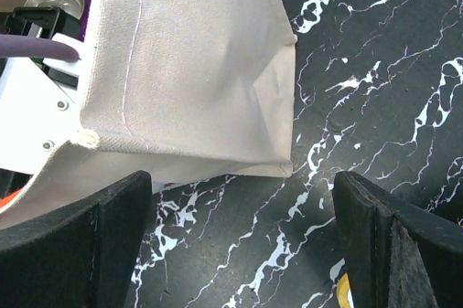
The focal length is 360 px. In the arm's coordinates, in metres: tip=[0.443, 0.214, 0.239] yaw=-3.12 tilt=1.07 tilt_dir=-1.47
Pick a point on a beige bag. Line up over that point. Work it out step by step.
Beige bag: pixel (187, 80)
Going straight down, the gripper lands at: (278, 193)
Gap right in the picture ≈ -0.025 m
Gap up in the picture ≈ 0.043 m
Picture right, in the arm's axes = (cos(yaw), sin(yaw)) = (cos(-3.12), sin(-3.12)) = (-1.000, -0.022)
Picture up, in the arm's axes = (-sin(yaw), cos(yaw)) = (0.022, -1.000)
Move = gap right × picture right + gap up × picture up = -0.025 × (-1.000, -0.022) + 0.043 × (0.022, -1.000) = (0.026, -0.042) m
Target = tip + move = (0.443, 0.214) + (0.026, -0.042) = (0.469, 0.172) m
Length of the move = √(0.026² + (-0.042)²) = 0.049 m
Lined up already (within 0.02 m)? 0.049 ≥ 0.02, so no
